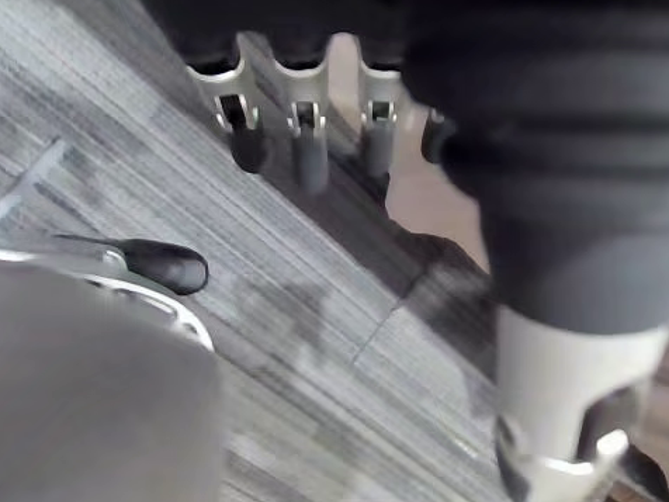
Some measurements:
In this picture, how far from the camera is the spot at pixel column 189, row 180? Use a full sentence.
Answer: By my estimate, the spot at pixel column 189, row 180 is 56.3 cm from the camera.
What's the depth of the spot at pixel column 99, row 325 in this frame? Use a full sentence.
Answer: From the lens, the spot at pixel column 99, row 325 is about 12.9 cm away.
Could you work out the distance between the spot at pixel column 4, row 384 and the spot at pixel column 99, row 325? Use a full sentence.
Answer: The spot at pixel column 4, row 384 and the spot at pixel column 99, row 325 are 3.3 cm apart.
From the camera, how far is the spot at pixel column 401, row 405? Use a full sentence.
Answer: The estimated depth of the spot at pixel column 401, row 405 from the camera is 68.0 cm.
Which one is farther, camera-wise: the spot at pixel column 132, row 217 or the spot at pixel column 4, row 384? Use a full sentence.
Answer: Of the spot at pixel column 132, row 217 and the spot at pixel column 4, row 384, the more remote from the camera is the spot at pixel column 132, row 217.
